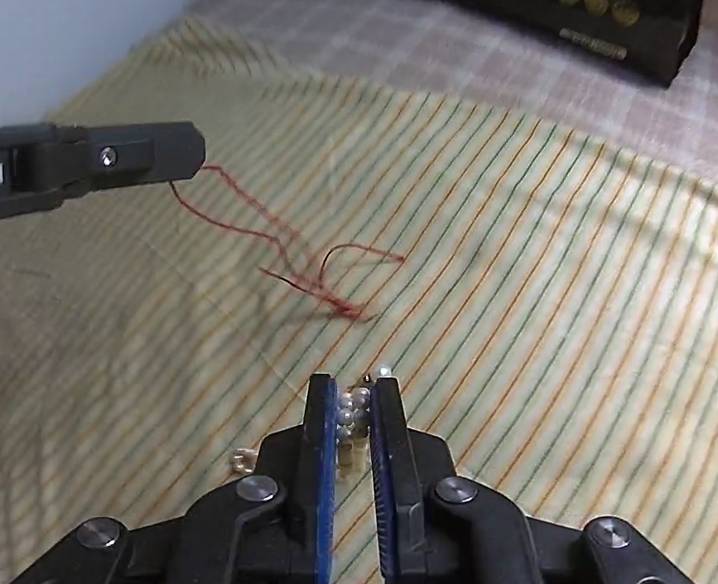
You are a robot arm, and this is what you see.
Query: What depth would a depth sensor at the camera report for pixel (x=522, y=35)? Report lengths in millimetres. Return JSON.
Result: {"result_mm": 305}
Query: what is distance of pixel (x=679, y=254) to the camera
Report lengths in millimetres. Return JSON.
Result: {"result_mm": 210}
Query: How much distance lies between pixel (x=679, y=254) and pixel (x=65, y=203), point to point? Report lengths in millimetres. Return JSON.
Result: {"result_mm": 374}
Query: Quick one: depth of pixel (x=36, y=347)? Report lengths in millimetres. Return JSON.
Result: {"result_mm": 259}
